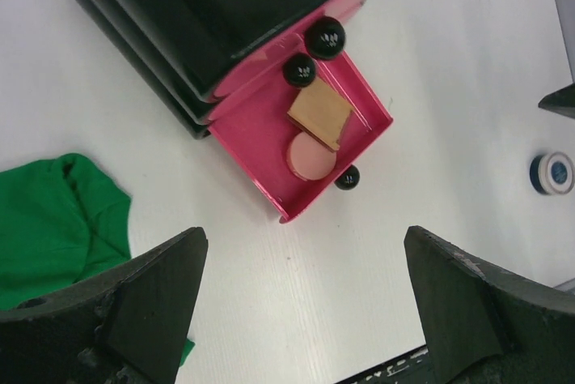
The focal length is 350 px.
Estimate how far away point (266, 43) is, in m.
0.207
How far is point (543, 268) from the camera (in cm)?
51.6
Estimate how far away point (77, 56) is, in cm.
32.8
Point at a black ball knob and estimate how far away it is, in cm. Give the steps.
Pixel: (324, 36)
Edges: (310, 54), (341, 24)
Span in the image = √((341 - 310)² + (54 - 24)²) = 43 px
True span ≈ 2.9 cm
Depth = focal length · true span / span in the image = 350 · 2.9 / 43 = 23.6 cm
